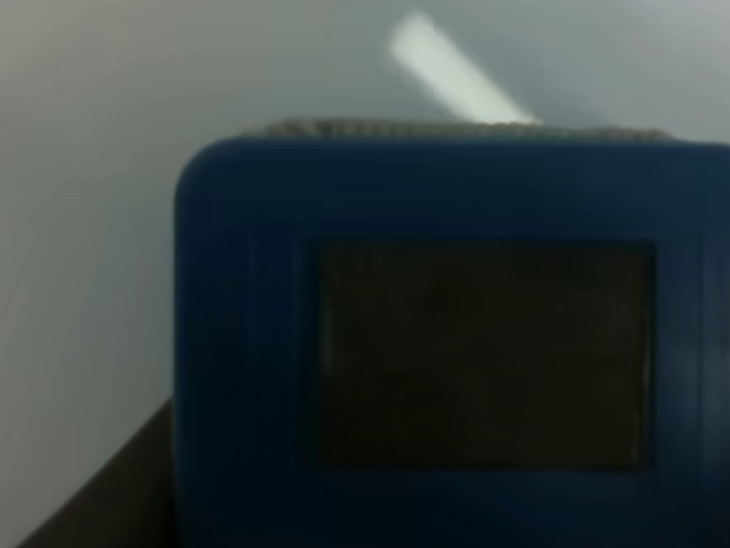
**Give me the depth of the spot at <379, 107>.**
16.1 cm

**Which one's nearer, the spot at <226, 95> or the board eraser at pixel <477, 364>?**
the board eraser at pixel <477, 364>

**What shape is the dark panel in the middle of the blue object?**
a rectangle

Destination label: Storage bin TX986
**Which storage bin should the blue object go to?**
bin TX986

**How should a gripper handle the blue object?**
Hold it by its blue body and avoid pulling on the greyish layer along its edge.

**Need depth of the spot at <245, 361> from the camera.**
9.4 cm

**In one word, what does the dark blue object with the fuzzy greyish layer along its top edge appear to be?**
eraser

